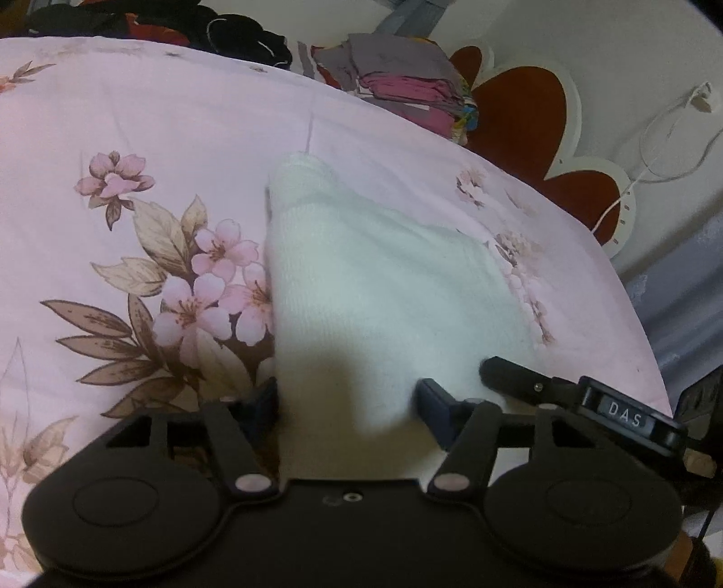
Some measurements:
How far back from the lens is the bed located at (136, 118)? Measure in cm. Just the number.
17.9
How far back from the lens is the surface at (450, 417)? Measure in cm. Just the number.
11.0
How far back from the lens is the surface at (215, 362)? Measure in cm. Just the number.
14.2
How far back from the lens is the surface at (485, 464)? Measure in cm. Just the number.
6.7
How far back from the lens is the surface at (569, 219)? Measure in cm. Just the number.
68.3
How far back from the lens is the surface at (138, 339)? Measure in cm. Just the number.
12.5
